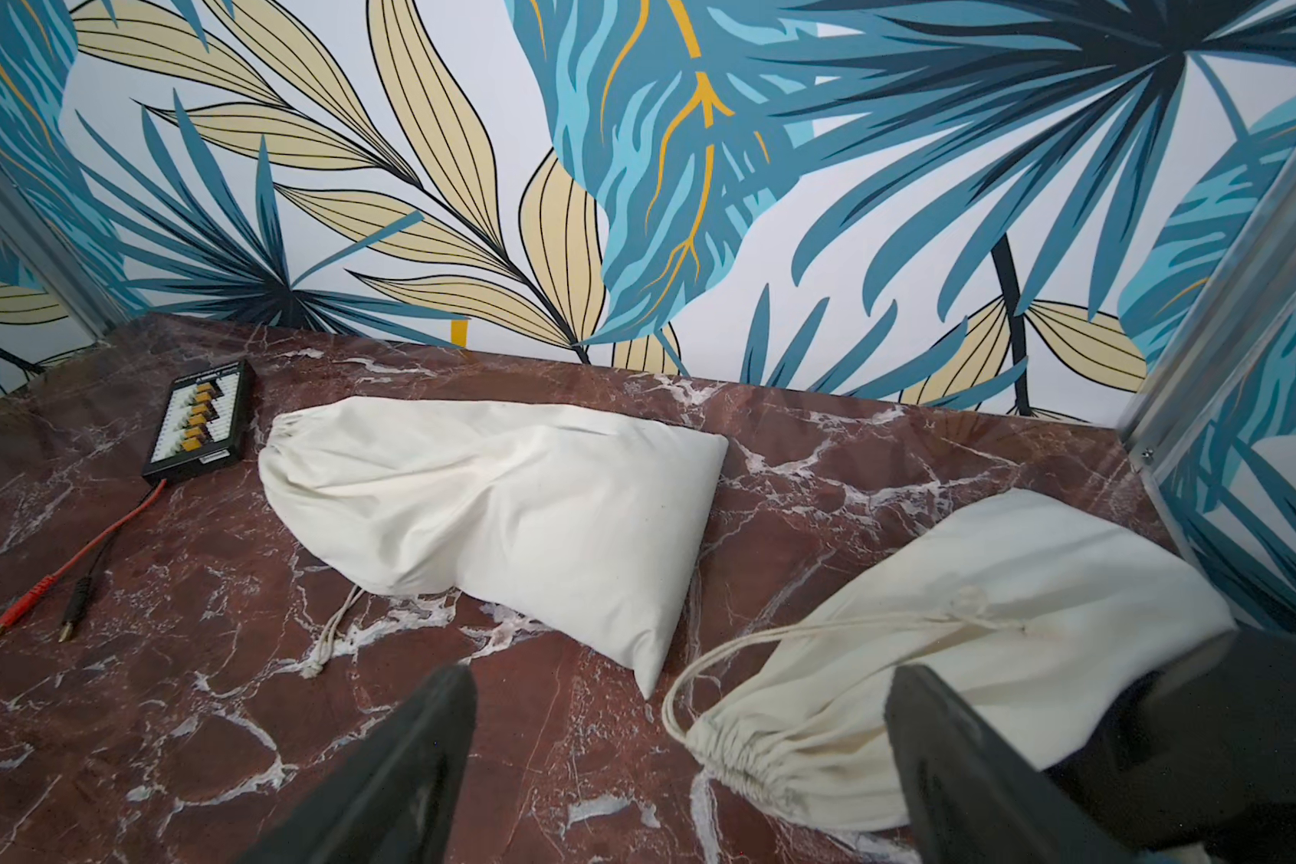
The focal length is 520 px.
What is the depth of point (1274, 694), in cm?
15.0
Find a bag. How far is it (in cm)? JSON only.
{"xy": [546, 507], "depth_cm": 30.8}
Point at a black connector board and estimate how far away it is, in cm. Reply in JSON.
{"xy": [198, 437], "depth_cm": 47.0}
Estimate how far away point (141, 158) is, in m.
0.53
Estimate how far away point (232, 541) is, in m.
0.41
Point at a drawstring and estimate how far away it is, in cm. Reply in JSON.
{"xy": [320, 658], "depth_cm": 34.1}
